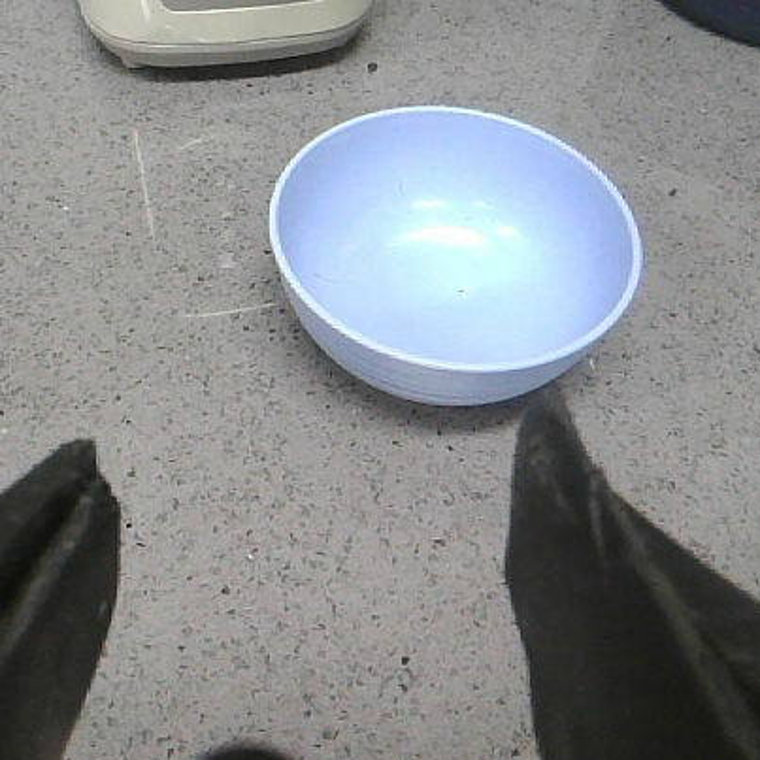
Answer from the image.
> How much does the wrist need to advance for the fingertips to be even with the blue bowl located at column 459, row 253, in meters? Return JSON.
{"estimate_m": 0.27}
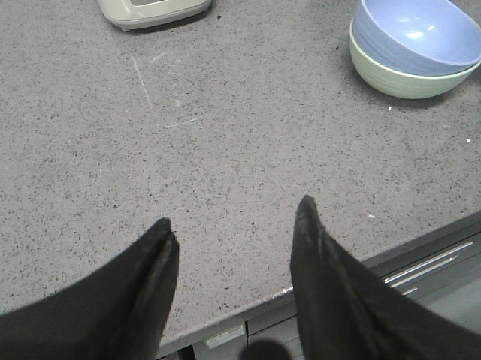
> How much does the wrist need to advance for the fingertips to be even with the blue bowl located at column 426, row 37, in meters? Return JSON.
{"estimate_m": 0.34}
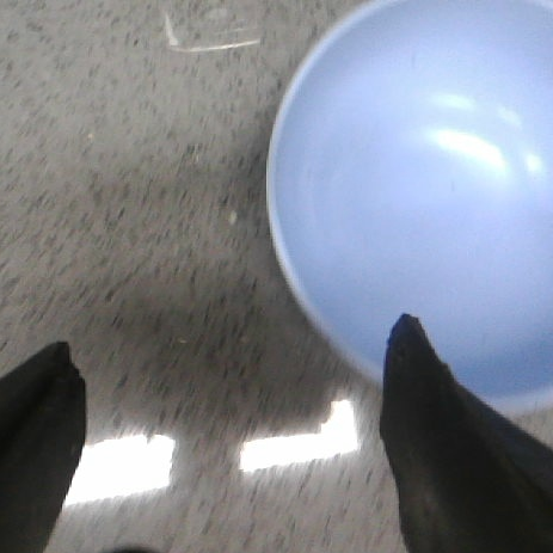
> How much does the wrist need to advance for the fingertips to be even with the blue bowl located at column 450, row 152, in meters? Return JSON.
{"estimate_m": 0.14}
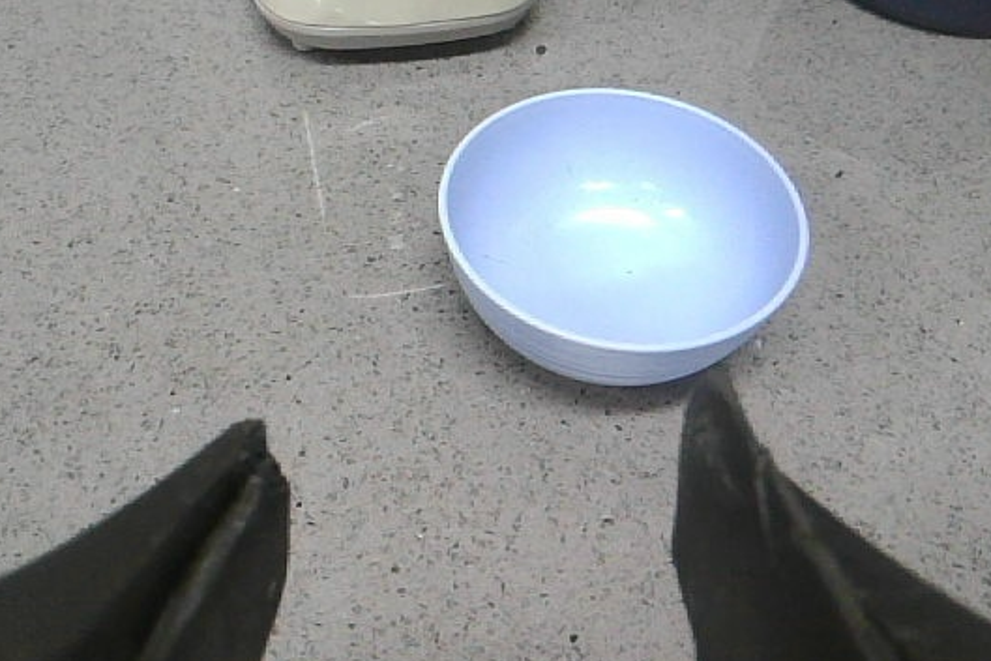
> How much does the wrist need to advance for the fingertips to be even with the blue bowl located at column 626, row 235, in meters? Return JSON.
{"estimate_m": 0.27}
